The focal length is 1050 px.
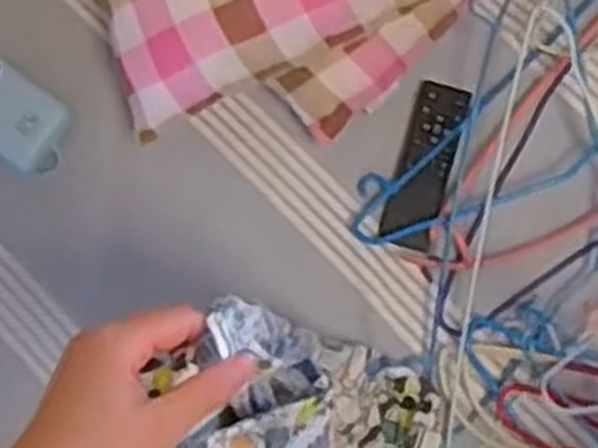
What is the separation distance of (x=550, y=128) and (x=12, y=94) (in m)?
0.444

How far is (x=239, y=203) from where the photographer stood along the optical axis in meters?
0.877

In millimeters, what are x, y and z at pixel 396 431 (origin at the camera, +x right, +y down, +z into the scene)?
(75, 159, 840)

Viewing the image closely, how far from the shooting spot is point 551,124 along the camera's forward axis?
87.4 cm

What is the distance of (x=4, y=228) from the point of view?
876 millimetres

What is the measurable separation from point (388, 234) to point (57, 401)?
0.436 meters

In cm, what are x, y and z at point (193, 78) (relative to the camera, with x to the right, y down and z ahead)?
(-7.8, -10.7, 76.5)

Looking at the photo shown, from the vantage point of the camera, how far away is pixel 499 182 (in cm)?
86.6

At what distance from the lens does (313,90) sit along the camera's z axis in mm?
831

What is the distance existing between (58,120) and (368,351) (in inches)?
12.25

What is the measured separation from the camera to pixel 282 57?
76.4 cm

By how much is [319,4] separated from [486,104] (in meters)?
0.184

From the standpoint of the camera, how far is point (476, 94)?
2.799 ft

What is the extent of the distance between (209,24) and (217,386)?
0.345m

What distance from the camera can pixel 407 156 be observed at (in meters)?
0.868

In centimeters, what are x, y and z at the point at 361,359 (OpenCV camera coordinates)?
(4.8, 10.4, 83.2)

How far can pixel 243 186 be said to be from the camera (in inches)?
34.39

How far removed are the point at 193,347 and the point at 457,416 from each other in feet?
1.340
